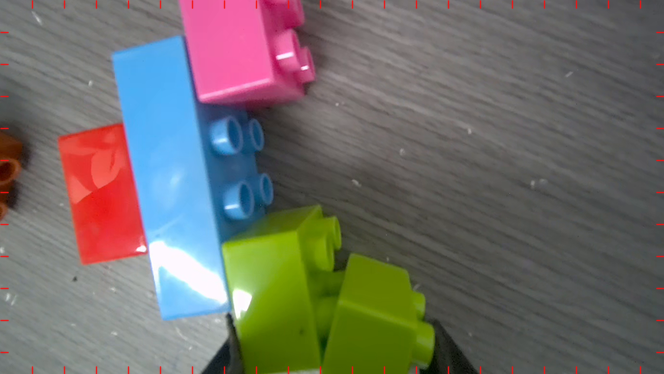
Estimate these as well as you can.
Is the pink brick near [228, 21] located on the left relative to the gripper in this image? Yes
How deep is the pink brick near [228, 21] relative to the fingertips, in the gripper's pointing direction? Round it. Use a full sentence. The forward distance from the fingertips along the gripper's axis to the pink brick near [228, 21] is 2 centimeters.
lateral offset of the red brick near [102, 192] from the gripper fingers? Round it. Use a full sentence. The left/right displacement of the red brick near [102, 192] relative to the tool tip is 8 centimeters left.
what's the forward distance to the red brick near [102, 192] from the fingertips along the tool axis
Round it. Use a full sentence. The axial distance from the jaws to the red brick near [102, 192] is 2 centimeters.
